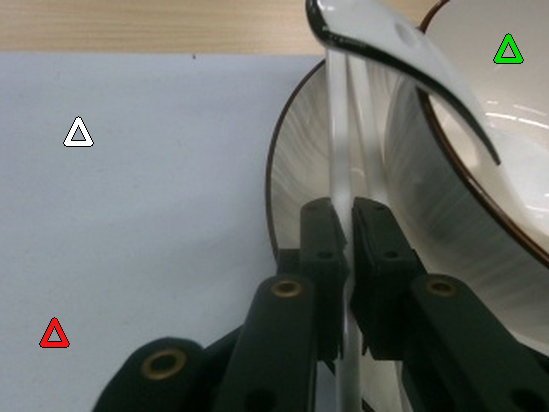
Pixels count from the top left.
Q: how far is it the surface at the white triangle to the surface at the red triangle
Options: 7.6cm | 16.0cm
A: 7.6cm
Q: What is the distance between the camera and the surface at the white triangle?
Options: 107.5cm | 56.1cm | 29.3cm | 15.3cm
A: 15.3cm
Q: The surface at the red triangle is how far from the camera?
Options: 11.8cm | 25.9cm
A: 11.8cm
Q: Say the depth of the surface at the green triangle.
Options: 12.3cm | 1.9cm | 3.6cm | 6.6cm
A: 12.3cm
